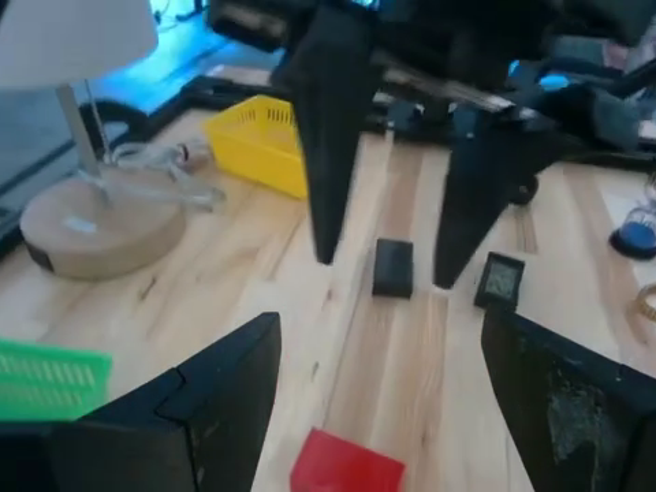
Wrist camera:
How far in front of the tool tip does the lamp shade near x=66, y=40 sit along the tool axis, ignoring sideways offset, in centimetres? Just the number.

21.0

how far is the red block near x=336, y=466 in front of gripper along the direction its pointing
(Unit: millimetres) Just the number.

105

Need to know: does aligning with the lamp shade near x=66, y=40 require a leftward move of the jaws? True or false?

True.

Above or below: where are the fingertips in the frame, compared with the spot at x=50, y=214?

Below.

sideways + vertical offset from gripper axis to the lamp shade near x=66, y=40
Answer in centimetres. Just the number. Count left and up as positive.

19.0, 8.6

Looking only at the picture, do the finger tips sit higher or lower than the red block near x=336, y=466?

Higher.

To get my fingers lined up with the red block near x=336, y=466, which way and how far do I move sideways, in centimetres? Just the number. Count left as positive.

1.7

